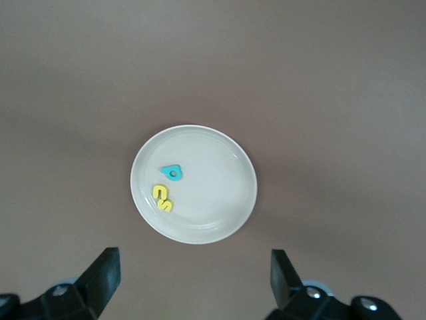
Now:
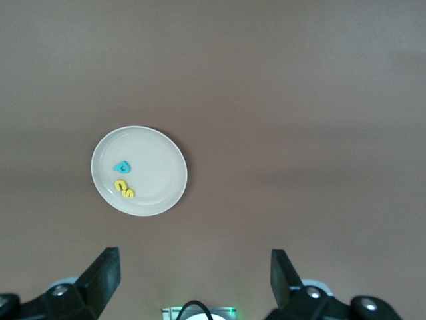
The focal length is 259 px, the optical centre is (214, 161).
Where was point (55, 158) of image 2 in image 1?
[91, 131]
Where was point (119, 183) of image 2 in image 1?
[159, 188]
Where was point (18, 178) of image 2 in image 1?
[35, 139]
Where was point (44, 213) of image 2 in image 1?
[50, 192]
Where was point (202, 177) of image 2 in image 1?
[263, 216]
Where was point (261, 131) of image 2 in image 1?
[358, 187]
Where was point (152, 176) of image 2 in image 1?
[203, 194]
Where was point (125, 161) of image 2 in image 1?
[178, 166]
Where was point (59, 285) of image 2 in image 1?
on the gripper
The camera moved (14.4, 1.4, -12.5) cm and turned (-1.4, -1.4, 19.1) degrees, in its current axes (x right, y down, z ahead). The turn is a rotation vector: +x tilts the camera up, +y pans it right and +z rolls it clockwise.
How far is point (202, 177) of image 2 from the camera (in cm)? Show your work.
In image 1: (263, 216)
Lens distortion: small
With the camera's turn undone = (263, 216) rotated by (1.4, 1.4, -19.1) degrees = (284, 190)
Shift in x = 284 - 202 = 82 px
Pixels from centre = 284 - 214 = 70 px
Depth = (focal length · move right - pixels from centre · move ahead) / shift = (259 · 14.4 - 70 · (-12.5)) / 82 = (3729.6 - (-875)) / 82 = 4604.6 / 82 = 56.2 cm
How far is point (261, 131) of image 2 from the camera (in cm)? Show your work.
In image 1: (358, 187)
Lens distortion: small
With the camera's turn undone = (358, 187) rotated by (1.4, 1.4, -19.1) degrees = (366, 131)
Shift in x = 366 - 261 = 105 px
Pixels from centre = 366 - 214 = 152 px
Depth = (focal length · move right - pixels from centre · move ahead) / shift = (259 · 14.4 - 152 · (-12.5)) / 105 = (3729.6 - (-1900)) / 105 = 5629.6 / 105 = 53.6 cm
